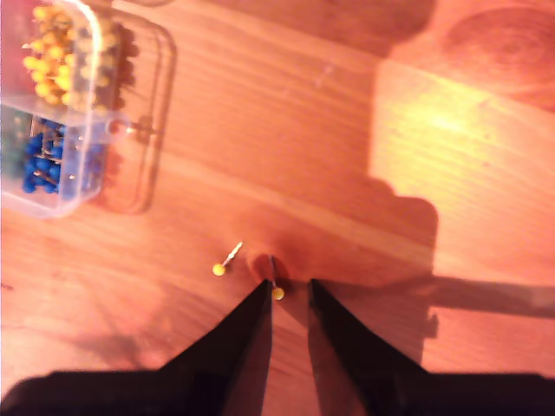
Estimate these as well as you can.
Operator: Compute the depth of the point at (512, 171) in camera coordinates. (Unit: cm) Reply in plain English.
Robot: In camera coordinates, the point at (512, 171) has a depth of 11.0 centimeters.
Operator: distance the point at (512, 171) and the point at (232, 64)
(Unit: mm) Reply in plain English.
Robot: The point at (512, 171) and the point at (232, 64) sit about 85 millimeters from each other.
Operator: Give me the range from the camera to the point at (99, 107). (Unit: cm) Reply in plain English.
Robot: In camera coordinates, the point at (99, 107) has a depth of 11.8 centimeters.
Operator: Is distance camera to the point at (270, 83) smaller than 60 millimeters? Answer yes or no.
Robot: no
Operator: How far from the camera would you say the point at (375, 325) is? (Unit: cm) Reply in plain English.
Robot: The point at (375, 325) is at a depth of 13.2 centimeters.
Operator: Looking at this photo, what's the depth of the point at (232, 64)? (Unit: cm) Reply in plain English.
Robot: The distance between the lens and the point at (232, 64) is 11.6 centimeters.
